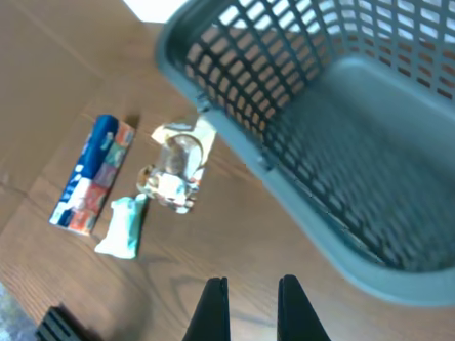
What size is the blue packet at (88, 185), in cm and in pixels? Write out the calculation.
Real size ≈ 26.4 cm
Edges: (68, 230), (118, 119)
Size in pixels = sqrt((118 - 68)^2 + (230 - 119)^2) = 122 px
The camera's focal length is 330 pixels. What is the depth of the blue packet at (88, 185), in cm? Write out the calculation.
Depth = focal length * real size / size in pixels = 330 * 26.4 / 122 = 71.4 cm
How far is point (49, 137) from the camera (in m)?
0.906
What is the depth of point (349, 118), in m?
0.537
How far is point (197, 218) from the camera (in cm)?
62.4
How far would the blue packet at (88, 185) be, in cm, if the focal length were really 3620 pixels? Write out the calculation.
Depth = focal length * real size / size in pixels = 3620 * 26.4 / 122 = 783.3 cm
